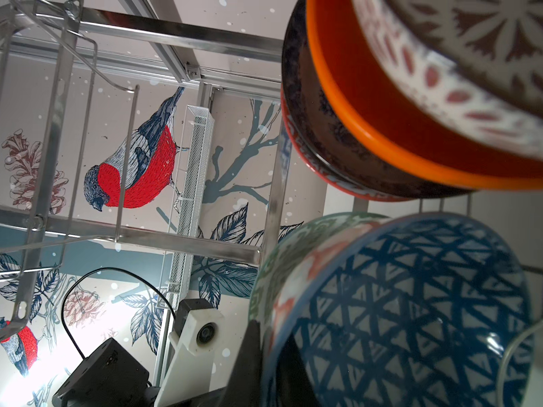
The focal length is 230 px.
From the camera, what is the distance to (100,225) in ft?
0.60

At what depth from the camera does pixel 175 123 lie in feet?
2.06

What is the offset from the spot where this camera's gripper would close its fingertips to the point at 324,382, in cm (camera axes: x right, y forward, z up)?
(2.8, 2.0, -3.4)

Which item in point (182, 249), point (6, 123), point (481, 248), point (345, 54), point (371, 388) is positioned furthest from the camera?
point (6, 123)

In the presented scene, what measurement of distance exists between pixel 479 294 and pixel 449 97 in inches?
3.85

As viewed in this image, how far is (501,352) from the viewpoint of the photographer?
9.9cm

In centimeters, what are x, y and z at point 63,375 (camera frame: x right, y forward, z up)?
(-58.5, 64.2, -45.3)

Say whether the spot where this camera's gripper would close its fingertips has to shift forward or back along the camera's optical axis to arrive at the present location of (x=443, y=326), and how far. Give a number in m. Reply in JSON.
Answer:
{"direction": "forward", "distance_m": 0.019}

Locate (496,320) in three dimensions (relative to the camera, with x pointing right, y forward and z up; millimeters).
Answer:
(96, 99, -47)

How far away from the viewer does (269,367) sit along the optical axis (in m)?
0.07

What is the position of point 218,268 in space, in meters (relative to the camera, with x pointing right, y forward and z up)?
(-0.150, 0.647, -0.171)

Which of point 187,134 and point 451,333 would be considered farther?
point 187,134

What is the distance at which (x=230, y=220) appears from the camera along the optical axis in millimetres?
643

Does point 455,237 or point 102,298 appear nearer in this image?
point 455,237

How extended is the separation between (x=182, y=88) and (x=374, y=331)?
0.69m

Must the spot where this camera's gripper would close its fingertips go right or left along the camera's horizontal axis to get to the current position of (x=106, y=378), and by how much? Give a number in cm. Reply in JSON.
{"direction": "left", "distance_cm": 16.2}

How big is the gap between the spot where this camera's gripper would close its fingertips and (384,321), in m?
0.07

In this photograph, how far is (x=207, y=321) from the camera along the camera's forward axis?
21.7cm

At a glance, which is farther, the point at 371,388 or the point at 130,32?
the point at 130,32

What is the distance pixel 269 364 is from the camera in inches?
2.58

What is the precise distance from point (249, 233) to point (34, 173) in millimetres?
618

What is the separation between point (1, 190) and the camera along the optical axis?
62.3 cm

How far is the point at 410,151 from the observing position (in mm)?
66

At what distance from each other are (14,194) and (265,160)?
70.3 centimetres

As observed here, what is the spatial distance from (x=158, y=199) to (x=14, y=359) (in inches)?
22.90

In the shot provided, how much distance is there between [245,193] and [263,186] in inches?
2.04

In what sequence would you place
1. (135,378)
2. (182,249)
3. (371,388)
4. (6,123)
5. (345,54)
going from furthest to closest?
(6,123) → (135,378) → (182,249) → (371,388) → (345,54)
